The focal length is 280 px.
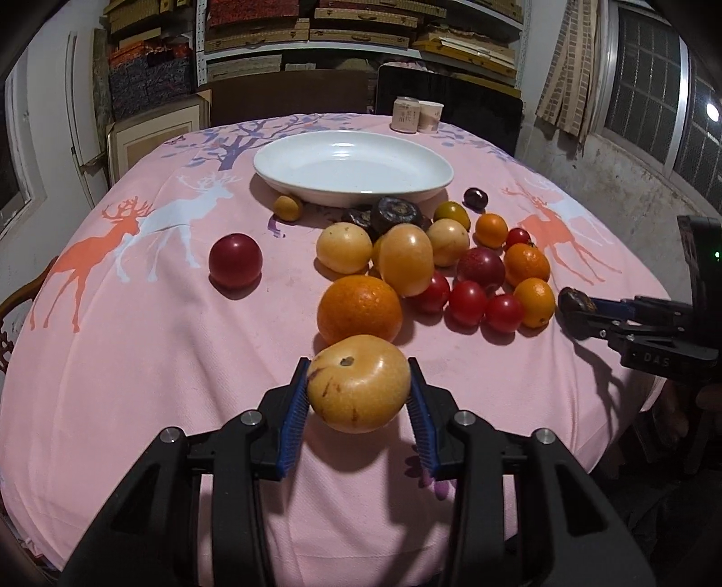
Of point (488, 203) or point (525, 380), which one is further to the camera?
point (488, 203)

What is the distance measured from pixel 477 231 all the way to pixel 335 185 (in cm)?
17.1

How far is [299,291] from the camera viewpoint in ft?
0.649

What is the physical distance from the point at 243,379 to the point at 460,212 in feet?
0.755

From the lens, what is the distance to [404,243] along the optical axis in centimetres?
15.0

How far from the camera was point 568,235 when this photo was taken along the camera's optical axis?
312 mm

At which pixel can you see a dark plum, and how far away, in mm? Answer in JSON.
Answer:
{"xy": [476, 198], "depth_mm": 309}

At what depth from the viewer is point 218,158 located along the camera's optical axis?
0.398 metres

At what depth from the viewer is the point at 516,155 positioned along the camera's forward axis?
154.5 centimetres

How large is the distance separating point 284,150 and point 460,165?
1.020 ft

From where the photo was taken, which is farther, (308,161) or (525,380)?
(308,161)

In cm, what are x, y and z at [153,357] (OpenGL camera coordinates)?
(-13.2, -3.9, -14.2)

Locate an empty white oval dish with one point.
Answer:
(280, 174)

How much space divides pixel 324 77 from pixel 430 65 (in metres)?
0.652

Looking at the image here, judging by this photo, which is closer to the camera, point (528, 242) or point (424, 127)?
point (528, 242)

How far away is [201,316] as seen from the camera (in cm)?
15.9

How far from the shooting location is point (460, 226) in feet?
0.702

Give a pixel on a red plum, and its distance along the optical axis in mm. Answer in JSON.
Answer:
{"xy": [235, 261], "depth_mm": 178}

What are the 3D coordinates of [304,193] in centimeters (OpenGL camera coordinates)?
(-5.0, 9.8, -24.8)

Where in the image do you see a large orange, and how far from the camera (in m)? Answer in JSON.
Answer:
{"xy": [360, 309], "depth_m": 0.140}

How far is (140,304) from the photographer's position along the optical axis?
0.565 ft

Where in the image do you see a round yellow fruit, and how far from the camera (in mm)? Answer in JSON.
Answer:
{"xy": [359, 389], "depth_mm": 91}
